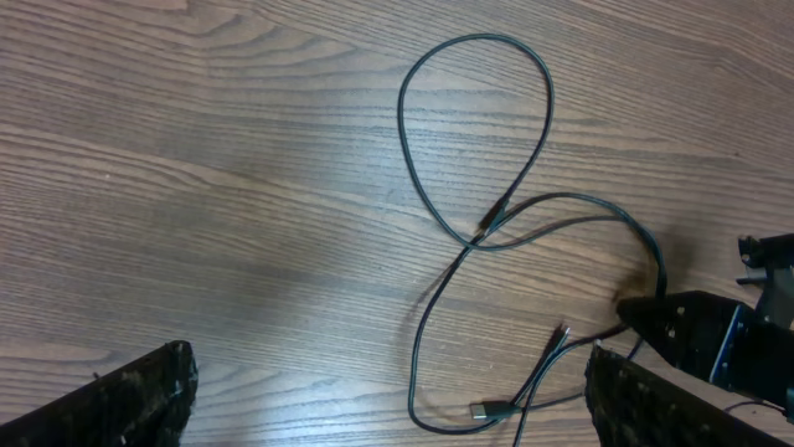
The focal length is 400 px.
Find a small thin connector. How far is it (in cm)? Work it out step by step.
Location: (498, 409)
Opposite edges: (470, 410), (520, 410)
Size in the image = 520 - 470 = 50 px
Physical size ≈ 5.2 cm
Depth = focal length × physical size / size in the image = 400 × 5.2 / 50 = 41.6 cm
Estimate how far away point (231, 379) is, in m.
0.347
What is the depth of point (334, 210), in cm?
34.6
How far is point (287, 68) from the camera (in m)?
0.325
